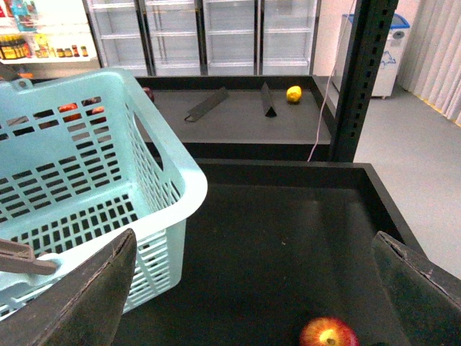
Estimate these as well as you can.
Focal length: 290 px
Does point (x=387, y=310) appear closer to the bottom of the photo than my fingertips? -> yes
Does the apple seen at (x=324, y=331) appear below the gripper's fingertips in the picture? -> yes
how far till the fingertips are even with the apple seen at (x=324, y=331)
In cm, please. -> 16.4
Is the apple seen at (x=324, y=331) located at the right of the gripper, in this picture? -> yes
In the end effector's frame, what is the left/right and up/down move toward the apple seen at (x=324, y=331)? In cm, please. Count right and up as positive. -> (12.5, -32.3)
